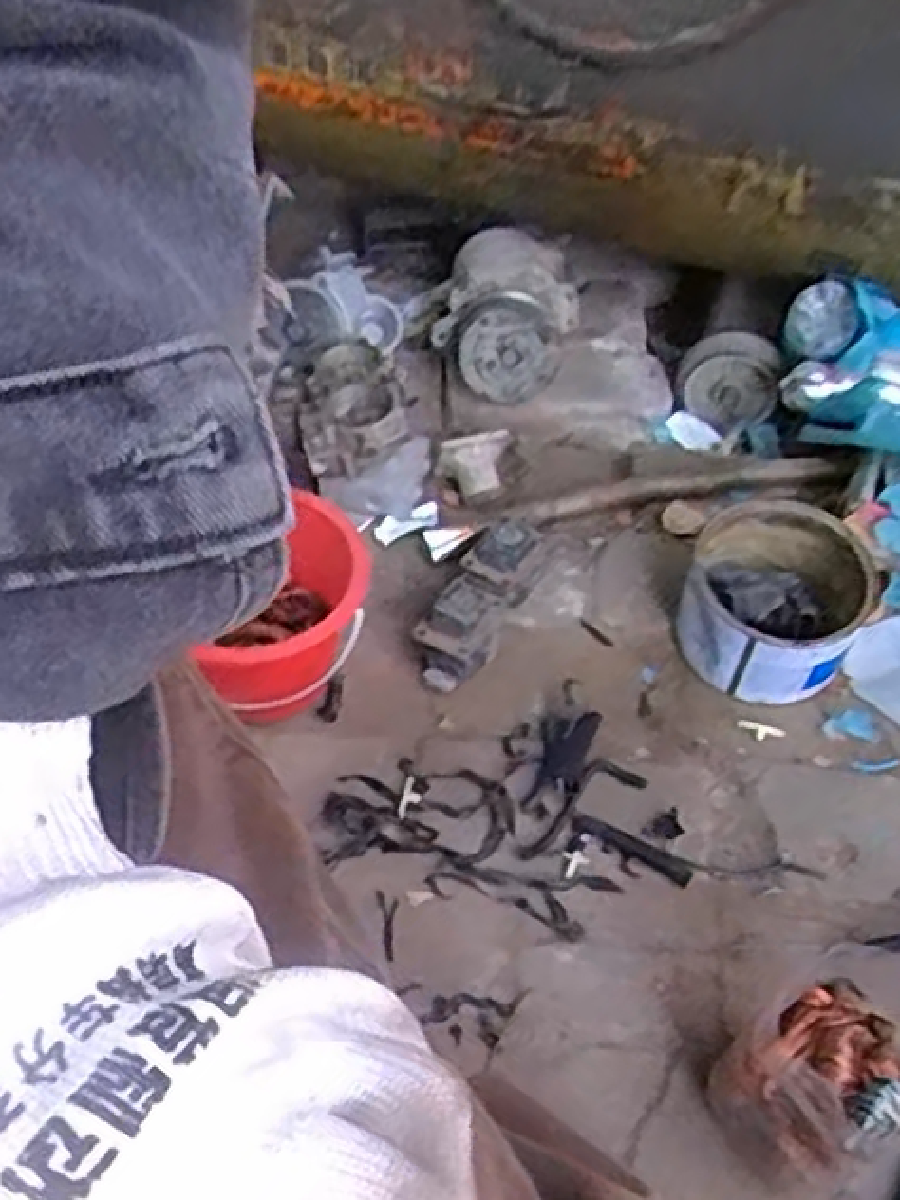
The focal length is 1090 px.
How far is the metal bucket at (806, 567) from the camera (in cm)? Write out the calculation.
Endpoints: (777, 499), (777, 706)
Real span ≈ 18.1 cm
Span in the image = 706 - 499 = 207 px
Depth = focal length × real span / span in the image = 1090 × 18.1 / 207 = 95.3 cm
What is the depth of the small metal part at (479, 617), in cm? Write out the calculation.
Endpoints: (532, 526), (426, 686)
Real span ≈ 16.6 cm
Span in the image = √((532 - 426)² + (686 - 526)²) = 192 px
Depth = focal length × real span / span in the image = 1090 × 16.6 / 192 = 94.2 cm
